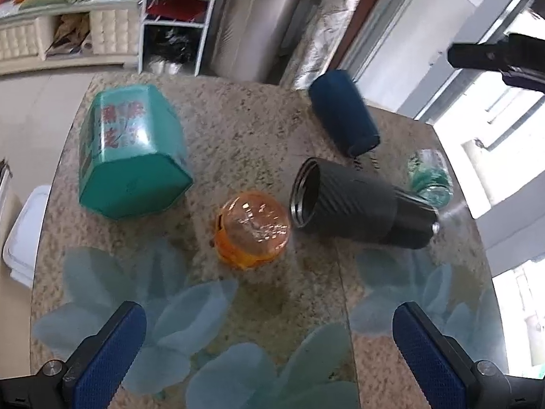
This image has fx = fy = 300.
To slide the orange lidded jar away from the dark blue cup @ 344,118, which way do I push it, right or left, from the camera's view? left
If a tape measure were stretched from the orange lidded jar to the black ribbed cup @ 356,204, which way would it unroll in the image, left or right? right
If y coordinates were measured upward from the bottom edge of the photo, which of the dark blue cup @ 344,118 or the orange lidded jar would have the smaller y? the orange lidded jar
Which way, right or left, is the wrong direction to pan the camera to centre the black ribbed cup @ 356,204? left
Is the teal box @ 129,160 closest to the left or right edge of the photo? left
